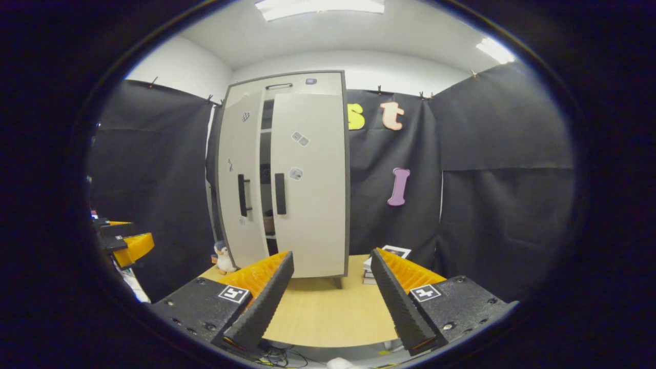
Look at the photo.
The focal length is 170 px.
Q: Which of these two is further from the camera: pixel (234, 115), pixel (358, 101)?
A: pixel (358, 101)
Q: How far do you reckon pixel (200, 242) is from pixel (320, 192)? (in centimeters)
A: about 115.1 centimetres
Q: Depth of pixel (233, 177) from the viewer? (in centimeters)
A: about 50.1 centimetres
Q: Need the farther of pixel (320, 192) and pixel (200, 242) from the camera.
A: pixel (200, 242)
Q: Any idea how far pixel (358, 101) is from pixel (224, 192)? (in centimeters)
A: about 114.5 centimetres
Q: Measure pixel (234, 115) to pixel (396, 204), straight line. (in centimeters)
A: about 117.1 centimetres
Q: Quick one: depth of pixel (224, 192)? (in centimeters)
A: about 53.3 centimetres
